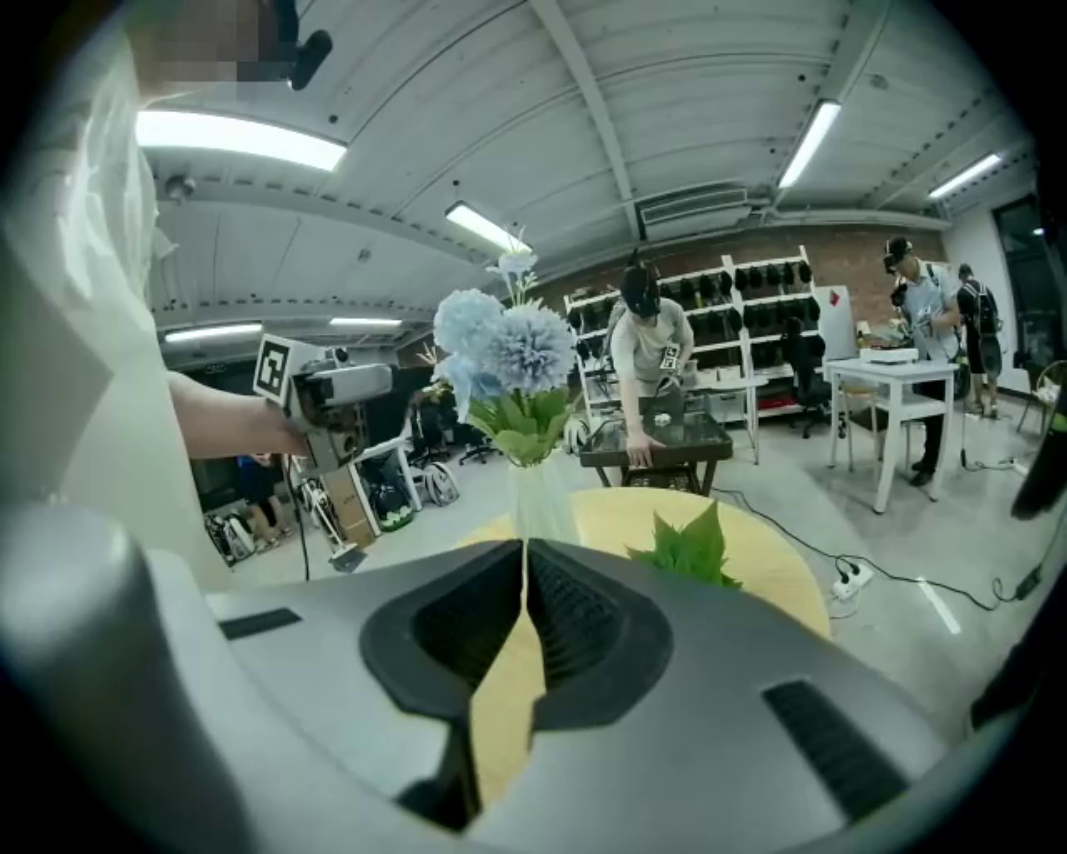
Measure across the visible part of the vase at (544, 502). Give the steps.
Actual size ~ 5.9 cm
Endpoints: (511, 510), (568, 498)
Apparent size = sqrt((568 - 511)**2 + (510 - 498)**2) = 58 px
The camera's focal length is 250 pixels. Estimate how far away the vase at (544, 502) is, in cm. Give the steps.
Depth = focal length * actual size / apparent size = 250 * 5.9 / 58 = 25.4 cm
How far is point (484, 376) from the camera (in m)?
0.170
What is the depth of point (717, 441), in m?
0.838
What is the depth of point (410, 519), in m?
2.143
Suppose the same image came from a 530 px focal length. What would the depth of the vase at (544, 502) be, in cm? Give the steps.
Depth = focal length * actual size / apparent size = 530 * 5.9 / 58 = 53.9 cm
